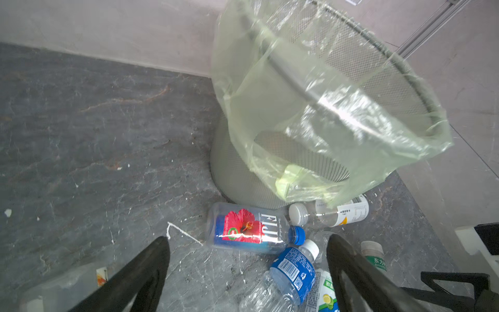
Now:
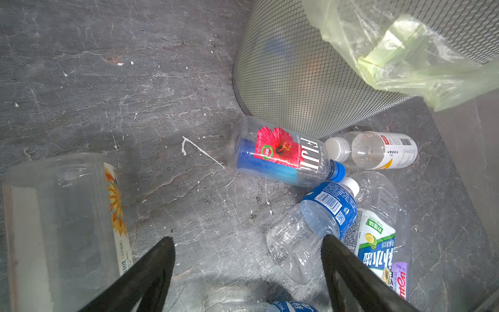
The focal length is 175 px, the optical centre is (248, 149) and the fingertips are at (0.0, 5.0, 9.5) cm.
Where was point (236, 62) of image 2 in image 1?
[212, 149]
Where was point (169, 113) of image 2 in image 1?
[156, 203]
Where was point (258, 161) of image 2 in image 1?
[226, 242]
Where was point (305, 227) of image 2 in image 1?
[274, 292]
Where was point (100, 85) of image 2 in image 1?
[102, 189]
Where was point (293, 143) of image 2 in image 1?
[254, 221]
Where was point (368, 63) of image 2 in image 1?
[282, 184]
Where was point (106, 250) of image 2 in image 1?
out of view
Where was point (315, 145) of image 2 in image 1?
[274, 219]
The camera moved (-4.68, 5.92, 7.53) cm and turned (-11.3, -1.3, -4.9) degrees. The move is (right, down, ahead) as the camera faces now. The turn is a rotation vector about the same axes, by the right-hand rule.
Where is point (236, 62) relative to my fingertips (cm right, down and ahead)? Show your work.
Match in image 1: (212, 149)
Lens distortion: small, but non-square pixels can throw off triangulation
Estimated depth ≈ 27.5 cm
Right of the camera ≈ -2.0 cm
Down from the camera ≈ -12.9 cm
From the fingertips = (right, down, depth) - fingertips = (-2.0, -12.9, 27.5) - (0.0, 5.0, 9.5) = (-2.0, -17.9, 18.0) cm
Between the fingers? no
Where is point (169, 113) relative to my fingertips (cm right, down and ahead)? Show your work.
Match in image 1: (156, 203)
Lens distortion: small, but non-square pixels can throw off triangulation
Estimated depth ≈ 24.1 cm
Right of the camera ≈ -11.0 cm
Down from the camera ≈ -4.7 cm
From the fingertips = (right, down, depth) - fingertips = (-11.0, -4.7, 24.1) - (0.0, 5.0, 9.5) = (-11.0, -9.7, 14.6) cm
Between the fingers? no
